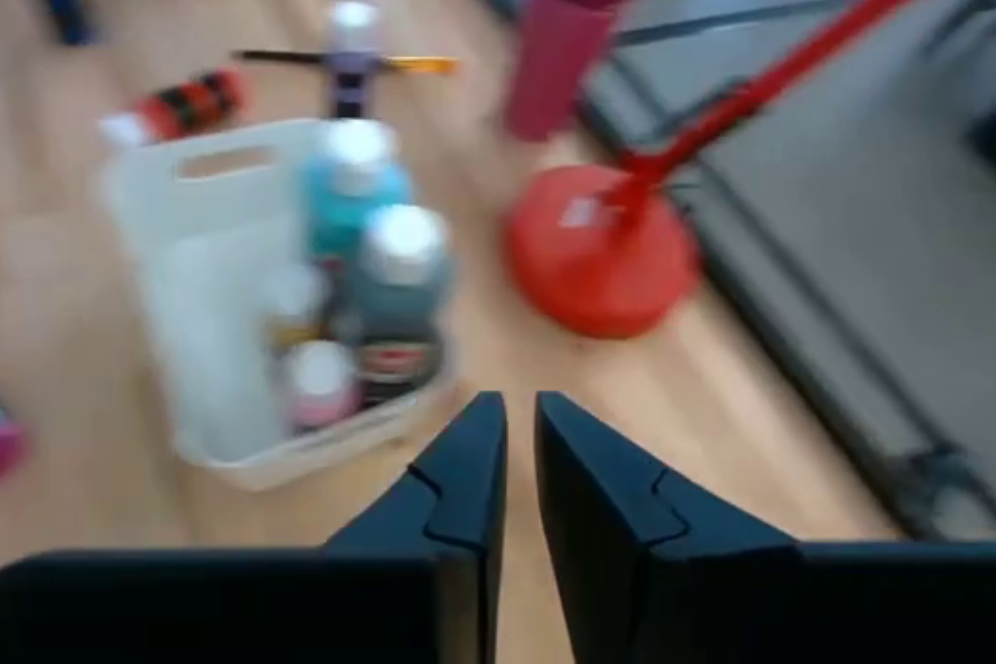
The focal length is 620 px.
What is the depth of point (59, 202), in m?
0.406
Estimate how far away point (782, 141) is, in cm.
200.5
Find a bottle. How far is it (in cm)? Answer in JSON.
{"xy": [357, 181], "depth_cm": 26.5}
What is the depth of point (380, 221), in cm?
24.6
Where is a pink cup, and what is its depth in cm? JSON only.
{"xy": [564, 27], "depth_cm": 43.7}
